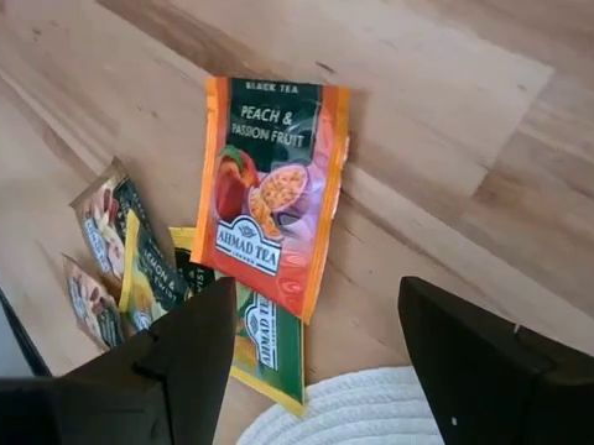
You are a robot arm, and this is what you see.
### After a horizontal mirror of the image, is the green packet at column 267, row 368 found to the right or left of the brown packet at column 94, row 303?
left

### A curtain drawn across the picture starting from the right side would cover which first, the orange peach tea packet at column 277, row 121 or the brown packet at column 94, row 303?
the orange peach tea packet

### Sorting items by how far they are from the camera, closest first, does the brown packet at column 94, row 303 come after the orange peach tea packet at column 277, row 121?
yes

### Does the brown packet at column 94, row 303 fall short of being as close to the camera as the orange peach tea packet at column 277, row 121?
yes

